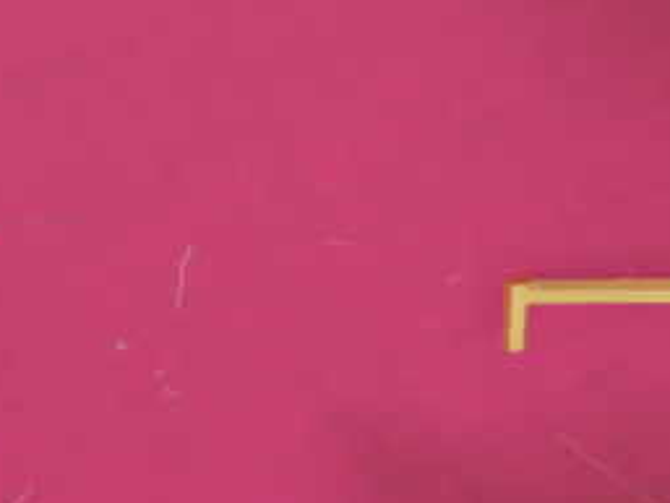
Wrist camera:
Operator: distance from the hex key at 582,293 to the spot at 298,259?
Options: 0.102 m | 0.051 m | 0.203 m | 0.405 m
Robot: 0.051 m
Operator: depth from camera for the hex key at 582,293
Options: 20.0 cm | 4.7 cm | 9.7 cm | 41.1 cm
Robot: 20.0 cm
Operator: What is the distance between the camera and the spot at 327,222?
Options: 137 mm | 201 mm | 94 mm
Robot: 201 mm
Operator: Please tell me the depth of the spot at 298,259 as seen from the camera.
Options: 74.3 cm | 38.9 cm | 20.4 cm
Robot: 20.4 cm
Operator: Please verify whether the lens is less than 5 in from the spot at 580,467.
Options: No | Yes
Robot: No
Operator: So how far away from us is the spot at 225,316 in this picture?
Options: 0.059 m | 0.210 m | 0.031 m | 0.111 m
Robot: 0.210 m
